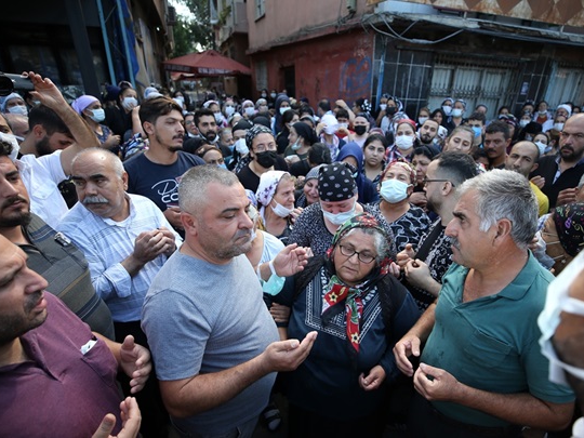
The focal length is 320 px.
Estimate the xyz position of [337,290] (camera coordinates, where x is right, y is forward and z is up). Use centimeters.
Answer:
(30, 202, -46)

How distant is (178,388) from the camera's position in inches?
61.6

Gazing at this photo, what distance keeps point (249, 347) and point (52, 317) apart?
3.03ft

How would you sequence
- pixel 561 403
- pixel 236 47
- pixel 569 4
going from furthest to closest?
pixel 236 47, pixel 569 4, pixel 561 403

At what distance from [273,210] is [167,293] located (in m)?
1.88

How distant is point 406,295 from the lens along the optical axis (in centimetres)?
209

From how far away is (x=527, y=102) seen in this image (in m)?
11.4

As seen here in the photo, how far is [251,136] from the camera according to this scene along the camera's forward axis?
4455 mm

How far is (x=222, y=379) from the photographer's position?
5.27 ft

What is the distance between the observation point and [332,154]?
6200 millimetres

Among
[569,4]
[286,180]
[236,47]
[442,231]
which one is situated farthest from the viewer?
[236,47]

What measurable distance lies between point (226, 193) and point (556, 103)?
16526 mm

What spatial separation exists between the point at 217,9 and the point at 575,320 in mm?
38500

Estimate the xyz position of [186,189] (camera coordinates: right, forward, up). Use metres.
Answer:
(-0.57, 1.81, 0.16)

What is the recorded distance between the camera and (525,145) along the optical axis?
3.85m

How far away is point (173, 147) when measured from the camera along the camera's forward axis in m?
3.36

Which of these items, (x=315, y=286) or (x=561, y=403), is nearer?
(x=561, y=403)

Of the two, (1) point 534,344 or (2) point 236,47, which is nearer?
(1) point 534,344

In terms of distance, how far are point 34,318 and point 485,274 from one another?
1.99 meters

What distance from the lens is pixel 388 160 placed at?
523 cm

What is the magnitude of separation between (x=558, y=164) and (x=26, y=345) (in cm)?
621

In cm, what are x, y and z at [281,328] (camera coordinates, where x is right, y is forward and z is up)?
(-6, 220, -75)

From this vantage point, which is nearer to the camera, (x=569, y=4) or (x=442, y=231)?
(x=442, y=231)
